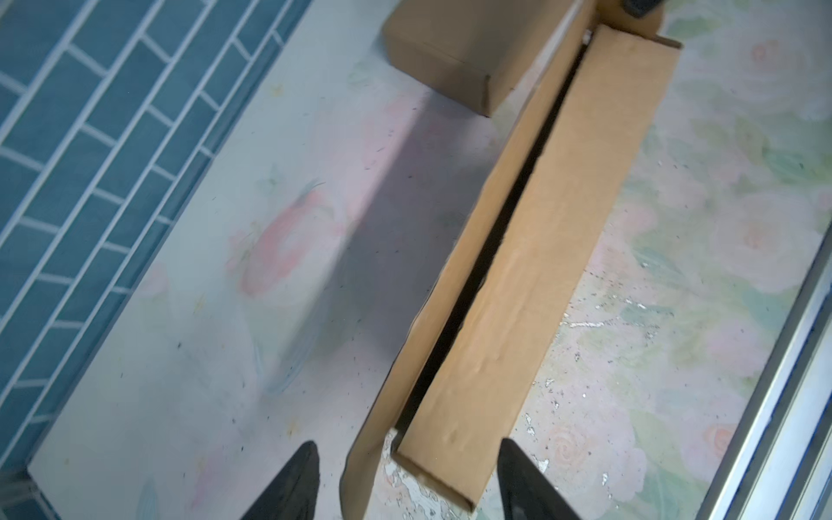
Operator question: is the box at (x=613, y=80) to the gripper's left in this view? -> Nope.
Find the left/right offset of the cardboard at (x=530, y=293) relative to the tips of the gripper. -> Best guess: 0.074 m right.
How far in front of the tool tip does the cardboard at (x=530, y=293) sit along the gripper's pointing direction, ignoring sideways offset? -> It's 0.085 m.
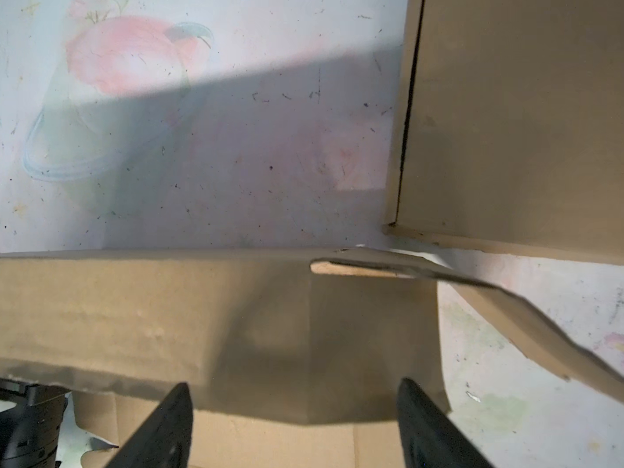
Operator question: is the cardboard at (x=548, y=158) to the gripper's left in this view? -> Nope.
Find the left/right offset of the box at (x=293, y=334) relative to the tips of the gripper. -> Best guess: 0.002 m right.
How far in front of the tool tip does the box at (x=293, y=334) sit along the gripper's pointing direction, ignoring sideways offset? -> It's 0.007 m.
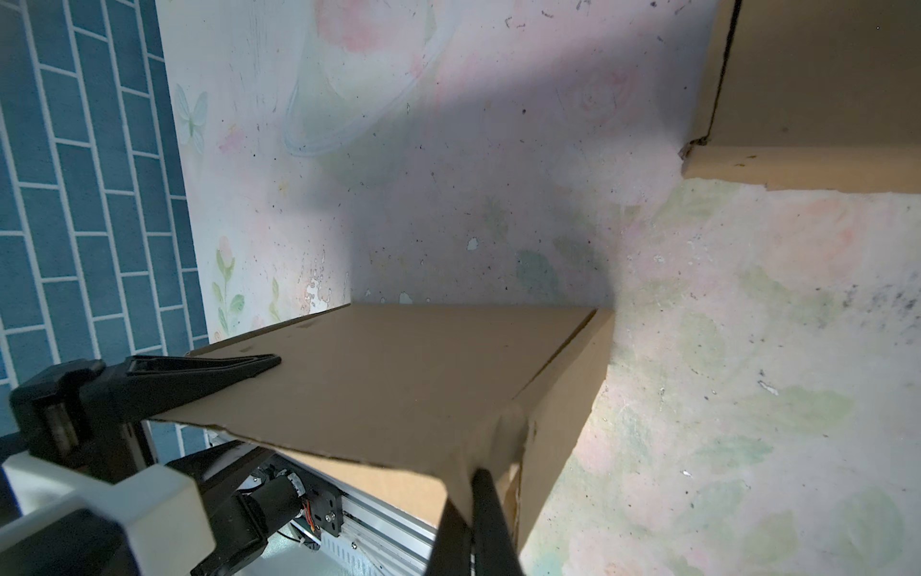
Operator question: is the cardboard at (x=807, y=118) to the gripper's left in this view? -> Nope.
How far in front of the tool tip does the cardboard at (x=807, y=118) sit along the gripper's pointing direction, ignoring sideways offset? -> It's 0.099 m.
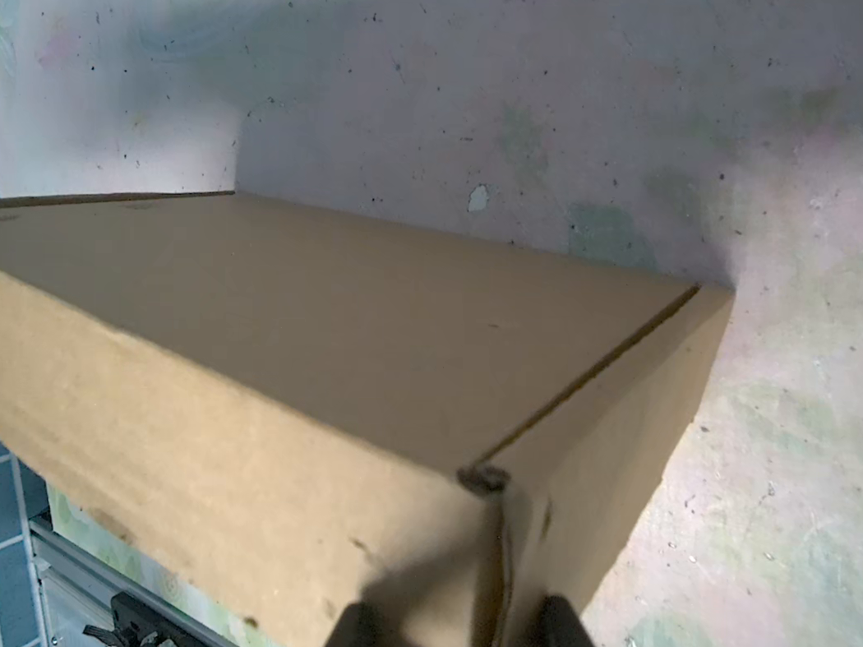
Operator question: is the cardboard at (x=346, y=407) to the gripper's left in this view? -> Yep.
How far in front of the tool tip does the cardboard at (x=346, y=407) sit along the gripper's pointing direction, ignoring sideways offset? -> It's 0.018 m.
